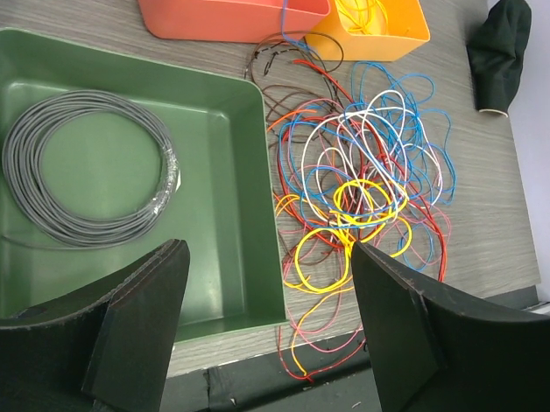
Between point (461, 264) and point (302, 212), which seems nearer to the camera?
point (302, 212)

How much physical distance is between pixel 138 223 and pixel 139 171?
4.5 cm

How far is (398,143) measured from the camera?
46.7 centimetres

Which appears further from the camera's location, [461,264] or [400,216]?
[461,264]

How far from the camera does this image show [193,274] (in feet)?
0.942

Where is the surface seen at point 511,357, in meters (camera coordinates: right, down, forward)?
(0.036, 0.023, 0.051)

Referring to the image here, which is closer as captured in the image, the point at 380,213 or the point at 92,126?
the point at 92,126

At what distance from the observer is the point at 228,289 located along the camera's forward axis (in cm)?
30.2

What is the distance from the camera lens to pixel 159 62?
0.243 m

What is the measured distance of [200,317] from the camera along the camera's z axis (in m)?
0.284

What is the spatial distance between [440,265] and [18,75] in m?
0.513

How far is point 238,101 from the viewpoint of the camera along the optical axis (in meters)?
0.307

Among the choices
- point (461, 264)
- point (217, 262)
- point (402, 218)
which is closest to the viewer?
point (217, 262)

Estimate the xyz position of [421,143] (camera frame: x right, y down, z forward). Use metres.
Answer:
(0.220, -0.093, 0.513)

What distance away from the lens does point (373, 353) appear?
11.7 cm

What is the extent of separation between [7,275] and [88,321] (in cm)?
20.2

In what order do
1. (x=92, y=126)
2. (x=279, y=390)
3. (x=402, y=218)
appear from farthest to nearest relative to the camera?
(x=402, y=218) > (x=279, y=390) > (x=92, y=126)

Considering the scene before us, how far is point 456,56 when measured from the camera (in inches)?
24.94

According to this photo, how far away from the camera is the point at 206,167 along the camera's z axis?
12.28 inches

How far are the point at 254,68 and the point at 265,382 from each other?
315mm

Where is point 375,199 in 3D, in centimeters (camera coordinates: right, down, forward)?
(12.5, -0.9, 42.9)

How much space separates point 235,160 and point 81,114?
130mm

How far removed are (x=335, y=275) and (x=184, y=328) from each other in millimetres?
179
